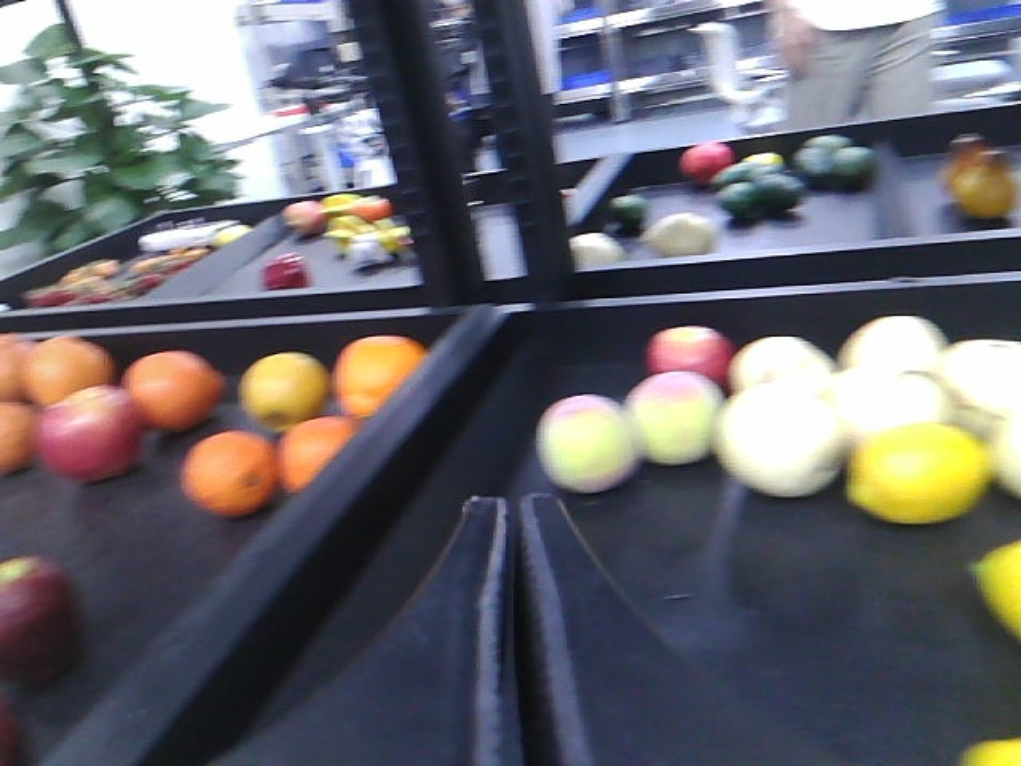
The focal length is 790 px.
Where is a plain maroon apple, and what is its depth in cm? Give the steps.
Position in the image: (90, 431)
Endpoints: (90, 388), (90, 481)
Span in the image = 481 - 388 = 93 px
True span ≈ 9.3 cm
Distance = focal length * true span / span in the image = 790 * 9.3 / 93 = 79.0 cm
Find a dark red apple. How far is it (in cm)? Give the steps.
Position in the image: (40, 626)
Endpoints: (40, 557), (40, 682)
Span in the image = 682 - 557 = 125 px
True span ≈ 8.2 cm
Distance = focal length * true span / span in the image = 790 * 8.2 / 125 = 51.8 cm
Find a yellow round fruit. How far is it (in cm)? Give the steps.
Position in the image: (919, 471)
Endpoints: (919, 423), (919, 524)
Span in the image = 524 - 423 = 101 px
True span ≈ 6.7 cm
Distance = focal length * true span / span in the image = 790 * 6.7 / 101 = 52.4 cm
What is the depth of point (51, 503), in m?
0.793
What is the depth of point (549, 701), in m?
0.077
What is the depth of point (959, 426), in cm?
58.7
